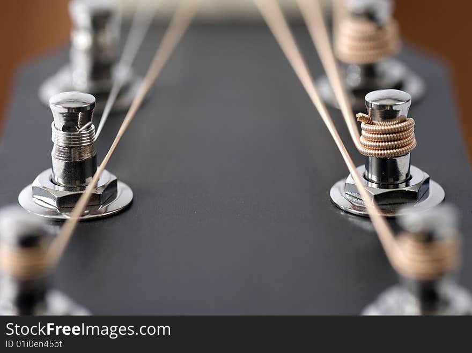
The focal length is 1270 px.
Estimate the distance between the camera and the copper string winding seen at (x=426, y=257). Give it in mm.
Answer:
144 mm.
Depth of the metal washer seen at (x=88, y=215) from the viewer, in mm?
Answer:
172 mm.
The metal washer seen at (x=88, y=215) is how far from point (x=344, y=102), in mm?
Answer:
53 mm.
